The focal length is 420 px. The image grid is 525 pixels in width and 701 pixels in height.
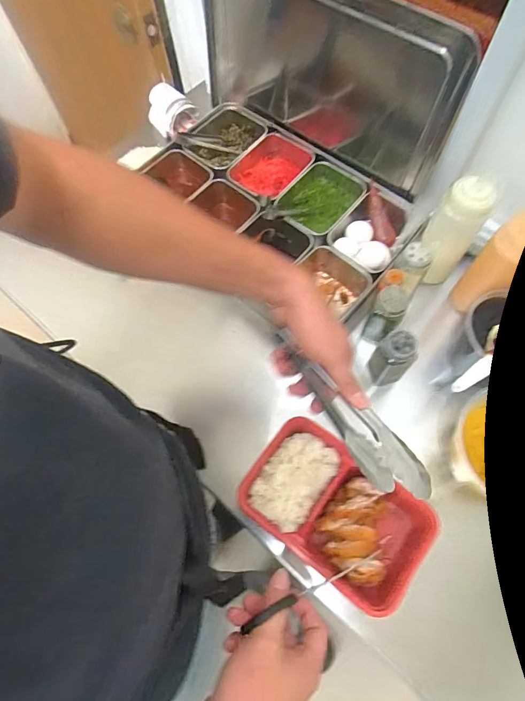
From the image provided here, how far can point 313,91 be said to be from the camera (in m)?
0.81

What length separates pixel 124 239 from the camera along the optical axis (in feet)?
1.17

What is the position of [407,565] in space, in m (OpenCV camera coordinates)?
(0.165, 0.243, 0.474)

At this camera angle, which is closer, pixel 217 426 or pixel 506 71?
pixel 506 71

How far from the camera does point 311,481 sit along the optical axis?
519mm

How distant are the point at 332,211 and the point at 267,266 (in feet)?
1.18

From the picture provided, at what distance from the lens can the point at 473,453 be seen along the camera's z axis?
1.775ft

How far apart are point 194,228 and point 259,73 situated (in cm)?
60.3

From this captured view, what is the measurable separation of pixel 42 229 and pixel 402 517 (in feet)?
1.65

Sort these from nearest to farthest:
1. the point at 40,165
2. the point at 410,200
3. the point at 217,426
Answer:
the point at 40,165 < the point at 410,200 < the point at 217,426

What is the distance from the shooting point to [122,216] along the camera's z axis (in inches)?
13.41

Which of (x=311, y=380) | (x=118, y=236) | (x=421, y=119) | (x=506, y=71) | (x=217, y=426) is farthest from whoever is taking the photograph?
(x=217, y=426)

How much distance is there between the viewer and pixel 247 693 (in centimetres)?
30.6

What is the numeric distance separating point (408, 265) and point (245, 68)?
50.9cm

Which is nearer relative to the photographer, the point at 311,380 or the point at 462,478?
the point at 311,380

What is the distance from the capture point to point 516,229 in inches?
20.44

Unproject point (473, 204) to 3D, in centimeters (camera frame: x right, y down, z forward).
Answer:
(25.6, -17.7, 50.5)

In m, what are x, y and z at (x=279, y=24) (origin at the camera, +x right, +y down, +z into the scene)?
(0.025, -0.470, 0.604)

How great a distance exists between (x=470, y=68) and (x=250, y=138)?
34.4 centimetres

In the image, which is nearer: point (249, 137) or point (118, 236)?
point (118, 236)

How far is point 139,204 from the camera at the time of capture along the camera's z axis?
0.34 m

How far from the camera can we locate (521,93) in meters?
0.52

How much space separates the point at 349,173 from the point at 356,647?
1.17 meters
